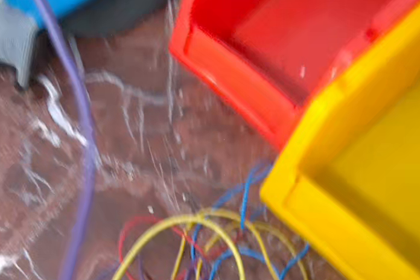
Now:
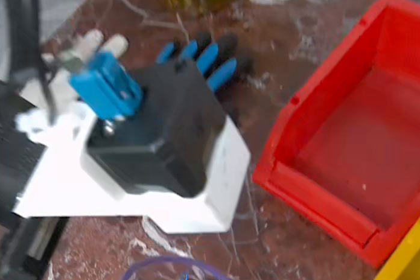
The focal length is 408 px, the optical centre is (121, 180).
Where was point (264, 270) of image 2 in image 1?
[168, 161]
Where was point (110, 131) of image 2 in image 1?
moved
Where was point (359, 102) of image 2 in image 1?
out of view
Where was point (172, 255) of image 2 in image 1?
[72, 140]
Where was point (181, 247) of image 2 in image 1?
[83, 132]
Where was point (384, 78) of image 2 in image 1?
out of view
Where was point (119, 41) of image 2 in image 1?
out of view
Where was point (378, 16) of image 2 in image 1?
out of view
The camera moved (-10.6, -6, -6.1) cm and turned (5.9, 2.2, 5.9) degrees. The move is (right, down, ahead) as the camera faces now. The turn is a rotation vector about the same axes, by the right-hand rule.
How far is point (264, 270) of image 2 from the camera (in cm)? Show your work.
Same point in image 1: (168, 161)
Lens distortion: small, but non-square pixels can throw off triangulation
Depth by eye ≈ 37.0 cm
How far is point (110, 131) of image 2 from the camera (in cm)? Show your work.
Same point in image 1: it moved, so can't triangulate
Depth by eye ≈ 11.9 cm
